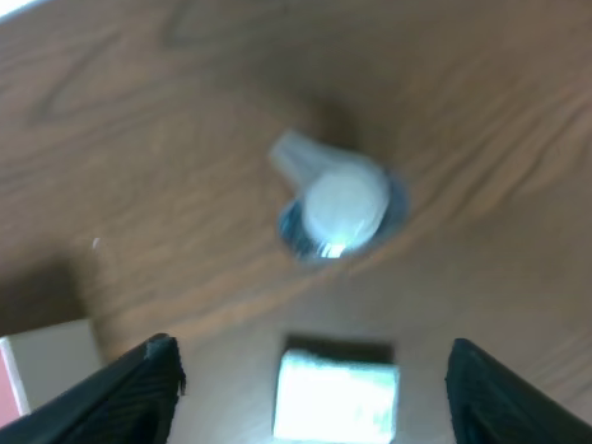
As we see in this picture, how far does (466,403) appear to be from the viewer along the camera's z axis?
8.2 cm

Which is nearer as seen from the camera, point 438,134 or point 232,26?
point 438,134

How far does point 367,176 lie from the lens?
0.735ft

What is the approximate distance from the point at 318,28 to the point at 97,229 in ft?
0.852

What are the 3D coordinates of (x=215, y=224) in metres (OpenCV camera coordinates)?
(-0.067, 0.002, 0.350)

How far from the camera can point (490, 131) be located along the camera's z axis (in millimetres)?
336

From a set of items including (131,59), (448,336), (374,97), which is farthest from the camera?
(131,59)

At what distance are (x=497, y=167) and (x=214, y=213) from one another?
0.779 feet

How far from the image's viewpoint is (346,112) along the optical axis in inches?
13.76

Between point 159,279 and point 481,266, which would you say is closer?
point 481,266

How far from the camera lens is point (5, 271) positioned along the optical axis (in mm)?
362

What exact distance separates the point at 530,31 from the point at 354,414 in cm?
34.3

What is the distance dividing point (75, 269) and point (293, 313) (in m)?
0.190

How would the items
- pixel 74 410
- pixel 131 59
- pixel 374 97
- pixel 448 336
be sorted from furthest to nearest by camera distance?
pixel 131 59
pixel 374 97
pixel 448 336
pixel 74 410

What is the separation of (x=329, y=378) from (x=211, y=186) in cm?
18.1

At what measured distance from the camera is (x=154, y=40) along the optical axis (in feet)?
1.223

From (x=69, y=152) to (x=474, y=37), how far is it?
36.6 cm

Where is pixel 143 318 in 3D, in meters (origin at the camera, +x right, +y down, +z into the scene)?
(-0.127, 0.081, 0.347)

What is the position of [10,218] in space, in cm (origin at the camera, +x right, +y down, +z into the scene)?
(-25.0, -0.3, 36.7)

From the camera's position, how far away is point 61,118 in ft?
1.223

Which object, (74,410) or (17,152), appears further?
(17,152)

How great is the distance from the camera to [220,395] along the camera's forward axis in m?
0.335

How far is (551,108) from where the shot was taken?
0.334 m
